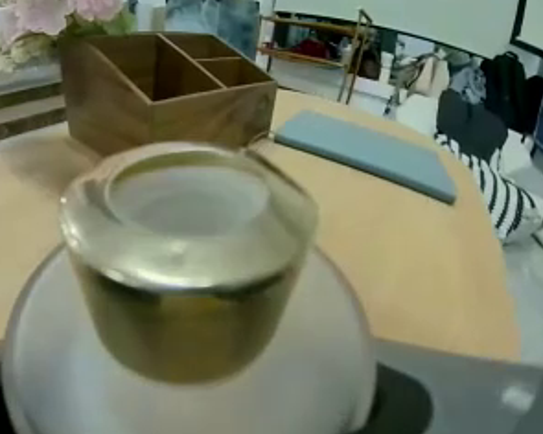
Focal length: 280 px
Of the point at (363, 96) and the point at (19, 249), nearest the camera position is the point at (19, 249).
Relative to the camera, the point at (413, 284) sits at a depth of 0.187 m.
The distance from the camera to the point at (133, 140) is 0.179 m.
In terms of distance to the camera, between the point at (396, 168) and the point at (103, 89) the larger belongs to the point at (396, 168).
The point at (78, 109) and the point at (363, 96) sit about 1.920 m from each other.
In this image, the depth of the point at (78, 109) is roughly 0.204 m.
From the point at (413, 284) to the point at (133, 140) it is 0.216 m.
